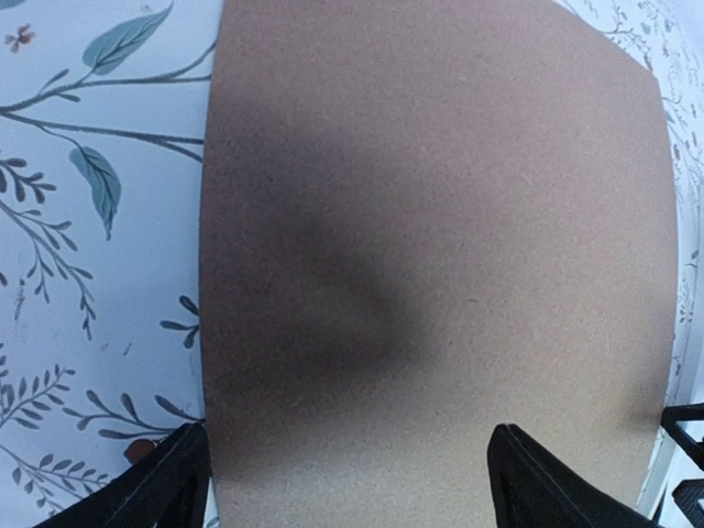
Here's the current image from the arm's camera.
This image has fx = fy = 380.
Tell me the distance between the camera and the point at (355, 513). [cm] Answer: 11.2 centimeters
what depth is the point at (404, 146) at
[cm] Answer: 11.9 centimeters
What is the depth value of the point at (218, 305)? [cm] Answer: 9.8 centimeters
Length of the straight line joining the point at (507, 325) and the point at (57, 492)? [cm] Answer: 17.0 centimeters
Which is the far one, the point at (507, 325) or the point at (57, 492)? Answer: The point at (507, 325)
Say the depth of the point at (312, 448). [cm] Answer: 10.7 centimeters
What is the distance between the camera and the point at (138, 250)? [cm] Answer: 9.0 centimeters
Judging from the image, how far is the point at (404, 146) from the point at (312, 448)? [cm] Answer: 10.1 centimeters
